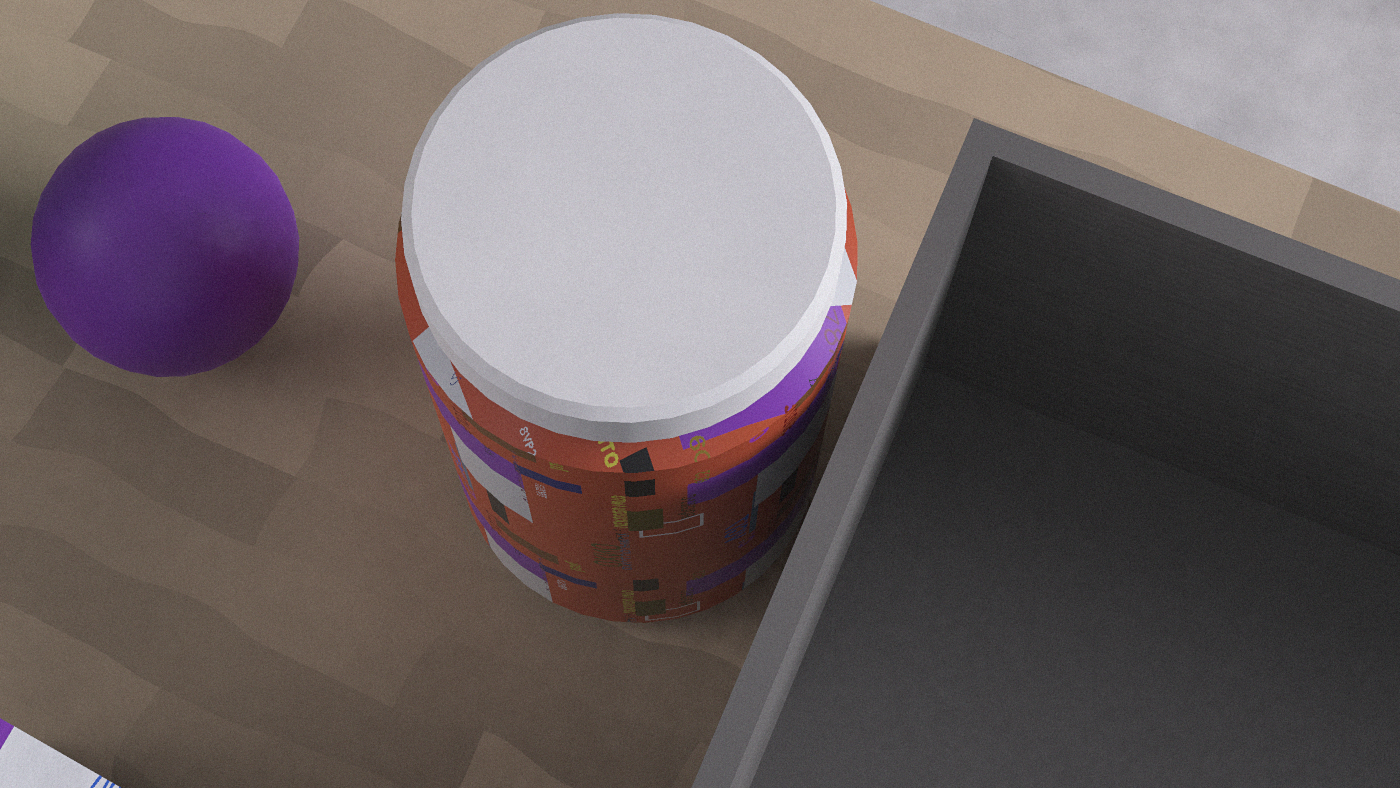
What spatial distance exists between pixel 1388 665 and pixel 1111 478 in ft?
0.246

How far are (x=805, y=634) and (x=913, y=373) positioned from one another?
61 mm

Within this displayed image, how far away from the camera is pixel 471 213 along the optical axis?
1.172 ft

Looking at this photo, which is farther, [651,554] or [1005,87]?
[1005,87]

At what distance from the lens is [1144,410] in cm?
46.9

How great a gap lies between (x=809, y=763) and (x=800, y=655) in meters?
0.033

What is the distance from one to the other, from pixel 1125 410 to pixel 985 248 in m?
0.069

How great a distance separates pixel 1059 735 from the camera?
471 millimetres

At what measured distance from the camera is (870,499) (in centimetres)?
48.8

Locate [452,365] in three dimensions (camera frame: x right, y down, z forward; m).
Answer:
(-0.043, -0.005, 0.366)

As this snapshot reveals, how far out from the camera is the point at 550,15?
0.532 meters

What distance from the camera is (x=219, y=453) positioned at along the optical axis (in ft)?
1.620

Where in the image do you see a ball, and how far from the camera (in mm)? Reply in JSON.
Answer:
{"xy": [165, 246], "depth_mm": 450}

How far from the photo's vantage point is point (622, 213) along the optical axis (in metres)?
0.357

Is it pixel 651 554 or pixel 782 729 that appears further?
pixel 782 729

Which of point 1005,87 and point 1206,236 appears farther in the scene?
point 1005,87

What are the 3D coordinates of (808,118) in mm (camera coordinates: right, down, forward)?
(19, -48, 364)

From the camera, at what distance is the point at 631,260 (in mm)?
355
